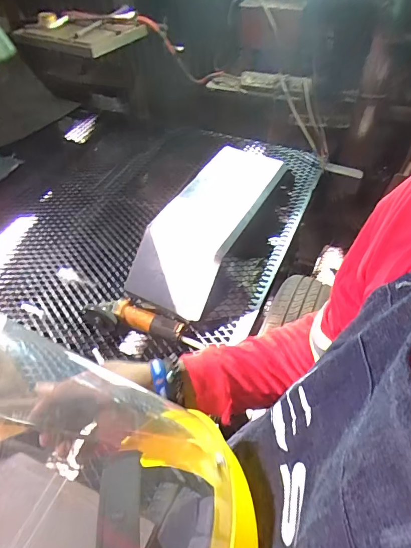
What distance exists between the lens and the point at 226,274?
1.289m

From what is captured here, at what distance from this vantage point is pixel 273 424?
1.008 feet

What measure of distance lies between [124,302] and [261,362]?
751mm

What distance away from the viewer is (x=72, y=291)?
48.81 inches

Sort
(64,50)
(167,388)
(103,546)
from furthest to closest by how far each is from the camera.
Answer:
(64,50)
(103,546)
(167,388)

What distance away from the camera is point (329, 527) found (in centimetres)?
16.4

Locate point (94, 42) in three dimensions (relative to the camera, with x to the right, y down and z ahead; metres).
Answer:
(-0.436, -0.913, 1.480)

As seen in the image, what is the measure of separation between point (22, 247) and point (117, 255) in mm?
353

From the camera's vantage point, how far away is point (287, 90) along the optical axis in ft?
5.512

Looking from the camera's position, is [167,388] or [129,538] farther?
[129,538]

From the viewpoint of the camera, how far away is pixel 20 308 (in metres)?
1.198

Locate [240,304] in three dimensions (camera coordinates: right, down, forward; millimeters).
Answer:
(112, 98, 1187)

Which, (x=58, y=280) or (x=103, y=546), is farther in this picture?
(x=58, y=280)

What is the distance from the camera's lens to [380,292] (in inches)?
9.97

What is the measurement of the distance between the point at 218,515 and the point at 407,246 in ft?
0.765

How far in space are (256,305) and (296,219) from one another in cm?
47.0

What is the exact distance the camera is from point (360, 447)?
0.483 feet

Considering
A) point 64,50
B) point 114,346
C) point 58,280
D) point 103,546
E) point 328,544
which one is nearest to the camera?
point 328,544

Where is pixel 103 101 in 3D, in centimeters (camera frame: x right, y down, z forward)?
(-71.1, -119.4, 260.3)

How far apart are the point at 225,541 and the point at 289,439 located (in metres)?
0.083

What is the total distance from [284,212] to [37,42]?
1.256 metres

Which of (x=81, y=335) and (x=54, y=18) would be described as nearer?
(x=81, y=335)

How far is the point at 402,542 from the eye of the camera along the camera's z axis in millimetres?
125
